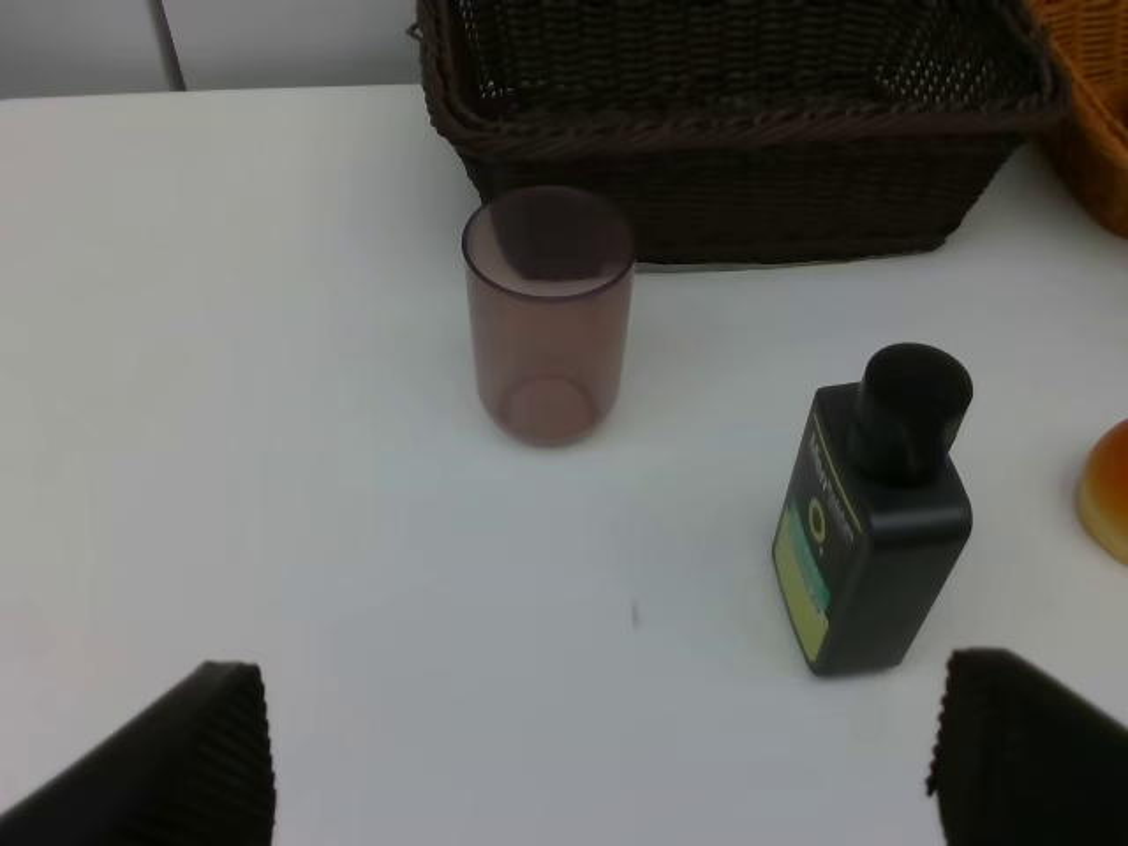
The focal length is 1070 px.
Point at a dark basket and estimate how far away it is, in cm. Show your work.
Pixel: (753, 131)
Edge pixels: (439, 131), (1038, 131)
Apparent size = 1038 - 439 = 599 px
Actual size ≈ 26.6 cm
Depth = focal length · actual size / apparent size = 1070 · 26.6 / 599 = 47.5 cm
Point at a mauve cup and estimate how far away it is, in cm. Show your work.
Pixel: (550, 251)
Edge pixels: (542, 186), (568, 441)
Apparent size = √((568 - 542)² + (441 - 186)²) = 256 px
Actual size ≈ 10.8 cm
Depth = focal length · actual size / apparent size = 1070 · 10.8 / 256 = 45.1 cm
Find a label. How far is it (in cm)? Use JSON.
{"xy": [820, 527], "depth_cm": 37.3}
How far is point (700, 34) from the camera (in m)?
0.608
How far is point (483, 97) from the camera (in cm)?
59.1
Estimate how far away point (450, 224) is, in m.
0.565
